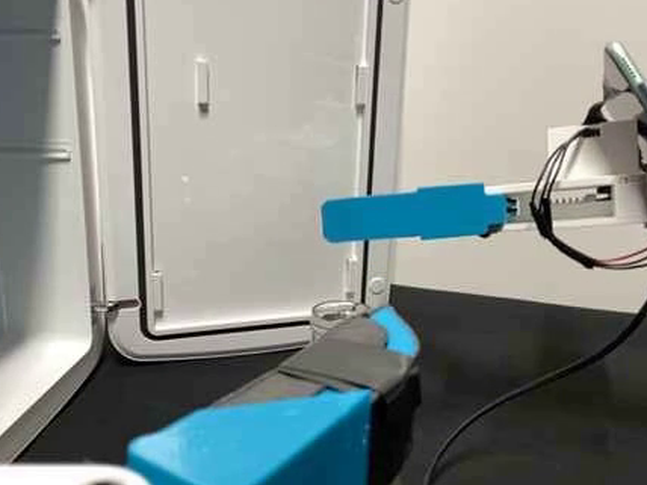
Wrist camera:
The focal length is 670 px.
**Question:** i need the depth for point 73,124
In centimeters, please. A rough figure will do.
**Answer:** Point 73,124 sits about 50 centimeters away.

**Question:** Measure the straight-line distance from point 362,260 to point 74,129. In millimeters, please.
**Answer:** Around 273 millimeters.

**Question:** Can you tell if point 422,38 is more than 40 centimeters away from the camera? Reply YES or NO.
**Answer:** YES

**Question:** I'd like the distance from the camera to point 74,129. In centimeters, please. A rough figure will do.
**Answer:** That's 50 centimeters.

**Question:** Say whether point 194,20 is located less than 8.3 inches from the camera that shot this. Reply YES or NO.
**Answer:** NO

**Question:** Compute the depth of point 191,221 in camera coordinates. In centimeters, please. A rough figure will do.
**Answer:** Somewhere near 56 centimeters.

